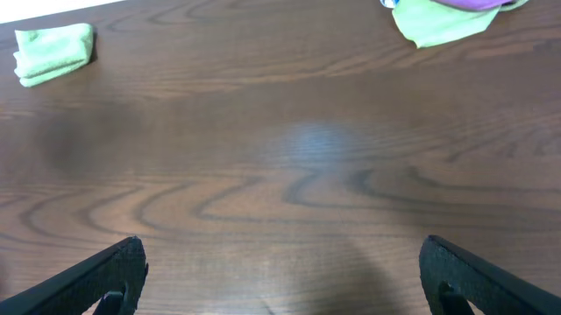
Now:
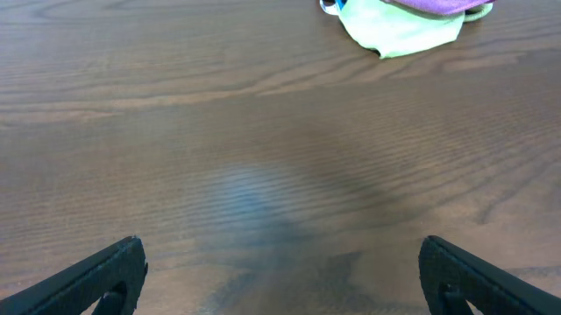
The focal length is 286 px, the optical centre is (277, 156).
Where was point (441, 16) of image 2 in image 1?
[476, 10]
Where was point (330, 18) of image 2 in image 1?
[387, 12]
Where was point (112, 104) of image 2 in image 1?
[240, 80]
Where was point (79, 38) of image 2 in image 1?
[214, 33]
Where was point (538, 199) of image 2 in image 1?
[494, 151]
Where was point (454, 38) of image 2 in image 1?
[483, 29]
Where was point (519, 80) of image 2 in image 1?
[525, 67]
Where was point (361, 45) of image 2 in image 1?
[405, 36]
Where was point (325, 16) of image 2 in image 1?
[383, 10]
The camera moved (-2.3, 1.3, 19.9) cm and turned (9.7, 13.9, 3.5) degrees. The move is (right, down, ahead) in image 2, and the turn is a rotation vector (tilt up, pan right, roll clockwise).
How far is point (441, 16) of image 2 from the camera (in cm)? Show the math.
Match in image 1: (476, 10)
Lens distortion: small
Without the rotation = (476, 10) rotated by (-9.7, -13.9, -3.5) degrees = (372, 72)
Parallax in x = 372 − 441 = -69 px
Pixels from centre = 372 − 277 = 95 px
Depth = (focal length × move right − pixels from centre × move ahead) / parallax = (286 × (-2.3) − 95 × 19.9) / (-69) = (-657.8 − 1890.5) / (-69) = -2548.3 / (-69) = 36.9 cm
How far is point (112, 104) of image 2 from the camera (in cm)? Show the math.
Match in image 1: (240, 80)
Lens distortion: small
Without the rotation = (240, 80) rotated by (-9.7, -13.9, -3.5) degrees = (164, 132)
Parallax in x = 164 − 112 = 52 px
Pixels from centre = 164 − 277 = -113 px
Depth = (focal length × move right − pixels from centre × move ahead) / parallax = (286 × (-2.3) − (-113) × 19.9) / 52 = (-657.8 − (-2248.7)) / 52 = 1590.9 / 52 = 30.6 cm
